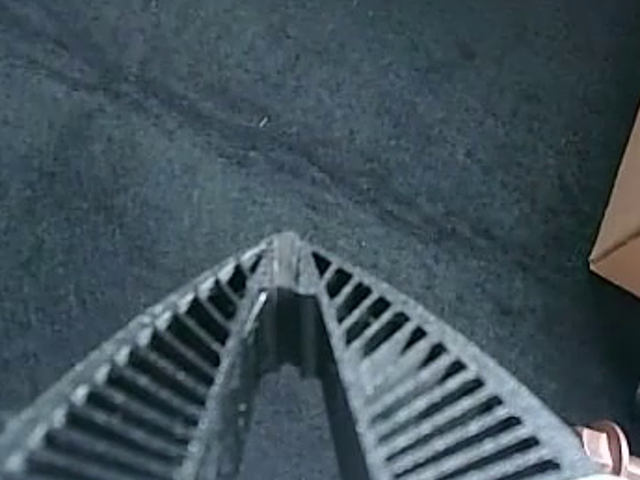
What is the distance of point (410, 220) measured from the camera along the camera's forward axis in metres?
0.215

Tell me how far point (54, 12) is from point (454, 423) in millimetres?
165

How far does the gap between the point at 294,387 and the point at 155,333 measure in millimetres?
88

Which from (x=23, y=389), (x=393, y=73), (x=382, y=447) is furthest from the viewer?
(x=393, y=73)

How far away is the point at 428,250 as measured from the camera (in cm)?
21.3

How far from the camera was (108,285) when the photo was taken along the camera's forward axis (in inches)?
7.39

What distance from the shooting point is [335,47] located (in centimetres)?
23.2

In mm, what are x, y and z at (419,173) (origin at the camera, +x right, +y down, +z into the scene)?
(26, -17, 222)

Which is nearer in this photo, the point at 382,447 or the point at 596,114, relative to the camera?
the point at 382,447

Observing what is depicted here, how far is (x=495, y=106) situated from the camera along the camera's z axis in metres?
0.239

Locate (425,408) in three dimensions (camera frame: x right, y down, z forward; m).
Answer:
(0.011, 0.018, 0.094)

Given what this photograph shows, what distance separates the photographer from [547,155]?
9.30 inches

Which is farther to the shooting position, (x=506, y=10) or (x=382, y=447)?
(x=506, y=10)

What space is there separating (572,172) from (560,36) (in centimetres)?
5.0

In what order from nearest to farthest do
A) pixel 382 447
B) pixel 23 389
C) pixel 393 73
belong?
pixel 382 447 → pixel 23 389 → pixel 393 73

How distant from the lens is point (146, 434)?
93mm

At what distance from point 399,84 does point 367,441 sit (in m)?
0.156

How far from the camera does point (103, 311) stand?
18.5 centimetres

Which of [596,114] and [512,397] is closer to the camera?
[512,397]

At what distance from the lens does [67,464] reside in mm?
88

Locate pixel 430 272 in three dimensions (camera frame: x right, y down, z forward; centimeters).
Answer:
(2.7, 0.8, 21.1)

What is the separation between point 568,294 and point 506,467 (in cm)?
14.2

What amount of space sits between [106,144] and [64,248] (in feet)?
0.091
